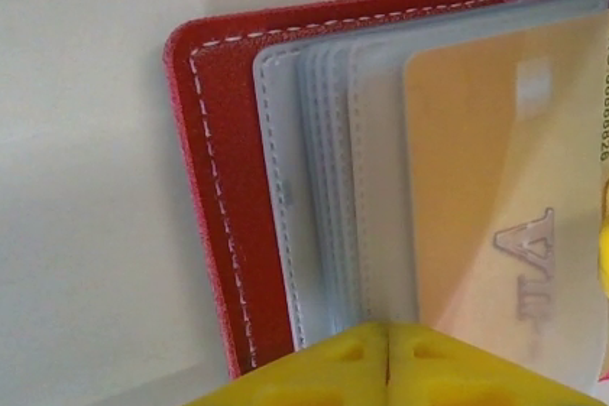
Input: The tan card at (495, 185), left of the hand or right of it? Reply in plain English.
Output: The lateral correction needed for the tan card at (495, 185) is to the right.
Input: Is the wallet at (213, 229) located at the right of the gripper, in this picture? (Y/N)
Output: N.
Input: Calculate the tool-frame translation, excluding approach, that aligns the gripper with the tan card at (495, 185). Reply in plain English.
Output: The in-plane displacement from the gripper axis to the tan card at (495, 185) amounts to 19 millimetres to the right and 22 millimetres up.
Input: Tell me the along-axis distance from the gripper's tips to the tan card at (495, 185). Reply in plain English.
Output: Along the tool axis, the tan card at (495, 185) sits beyond the tool tip by 18 millimetres.
